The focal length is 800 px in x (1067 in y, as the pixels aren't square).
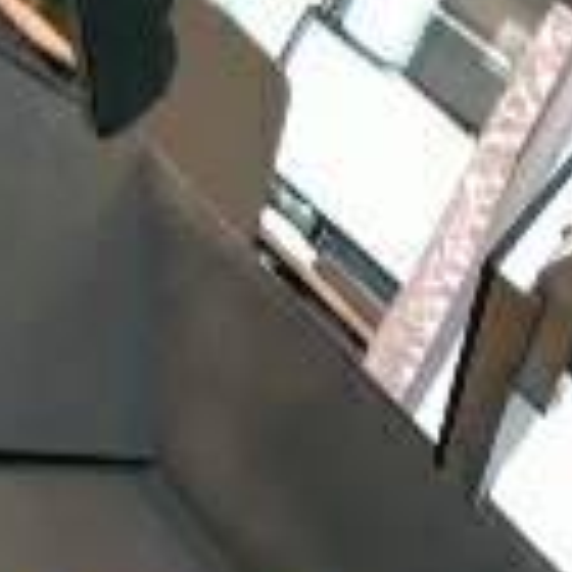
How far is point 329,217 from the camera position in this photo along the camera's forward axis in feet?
8.561

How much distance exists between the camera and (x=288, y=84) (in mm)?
1820

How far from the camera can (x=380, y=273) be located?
256.2cm

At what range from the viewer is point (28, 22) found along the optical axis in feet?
8.310

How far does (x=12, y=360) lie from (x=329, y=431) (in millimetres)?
229

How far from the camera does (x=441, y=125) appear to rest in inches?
98.96

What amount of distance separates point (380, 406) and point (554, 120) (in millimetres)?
207

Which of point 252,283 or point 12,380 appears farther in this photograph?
point 252,283

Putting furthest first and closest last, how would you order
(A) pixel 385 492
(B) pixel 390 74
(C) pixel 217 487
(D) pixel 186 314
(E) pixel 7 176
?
(B) pixel 390 74 > (D) pixel 186 314 > (C) pixel 217 487 > (A) pixel 385 492 > (E) pixel 7 176

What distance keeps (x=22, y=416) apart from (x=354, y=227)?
2116mm

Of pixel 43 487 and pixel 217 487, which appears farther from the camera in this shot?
pixel 217 487

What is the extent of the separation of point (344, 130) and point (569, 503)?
204.4cm

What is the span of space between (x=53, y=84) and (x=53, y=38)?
209.2 cm

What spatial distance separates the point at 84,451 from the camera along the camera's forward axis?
546 mm

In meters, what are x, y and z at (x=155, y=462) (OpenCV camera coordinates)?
(-0.104, 0.105, 0.622)

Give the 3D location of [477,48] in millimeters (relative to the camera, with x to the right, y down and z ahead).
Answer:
(803, -742, 3499)

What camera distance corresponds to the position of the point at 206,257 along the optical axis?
0.654 m

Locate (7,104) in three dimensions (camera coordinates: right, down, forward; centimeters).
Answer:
(-18.8, -9.1, 53.9)

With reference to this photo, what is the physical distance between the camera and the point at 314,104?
8.699 feet

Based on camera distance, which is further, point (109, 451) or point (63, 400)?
point (109, 451)

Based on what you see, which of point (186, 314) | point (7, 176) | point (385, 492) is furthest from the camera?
point (186, 314)

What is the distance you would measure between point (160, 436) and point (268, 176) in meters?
1.230

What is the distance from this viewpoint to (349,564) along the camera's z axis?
0.559 meters
